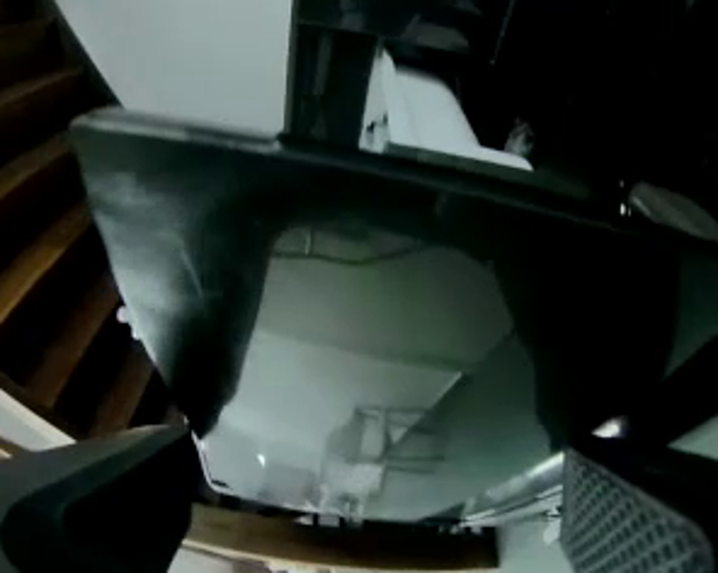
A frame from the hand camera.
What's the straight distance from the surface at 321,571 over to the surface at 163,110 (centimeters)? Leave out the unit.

221.0

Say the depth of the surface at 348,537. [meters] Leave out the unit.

1.309

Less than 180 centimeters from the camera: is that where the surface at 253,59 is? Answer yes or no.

Yes

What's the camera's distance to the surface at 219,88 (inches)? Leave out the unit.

56.3

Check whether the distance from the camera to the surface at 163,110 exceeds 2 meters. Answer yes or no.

No

